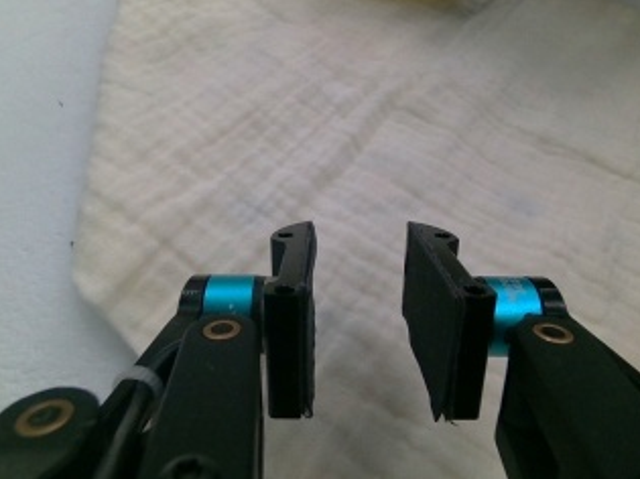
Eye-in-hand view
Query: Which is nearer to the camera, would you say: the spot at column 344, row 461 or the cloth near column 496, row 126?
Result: The spot at column 344, row 461
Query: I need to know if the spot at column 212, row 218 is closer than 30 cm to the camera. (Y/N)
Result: Y
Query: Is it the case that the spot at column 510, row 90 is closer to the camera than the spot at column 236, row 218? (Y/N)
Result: N
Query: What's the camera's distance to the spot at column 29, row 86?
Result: Approximately 17.4 cm
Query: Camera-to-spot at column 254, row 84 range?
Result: Approximately 18.5 cm
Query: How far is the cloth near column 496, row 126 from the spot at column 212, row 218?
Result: Approximately 12.2 cm
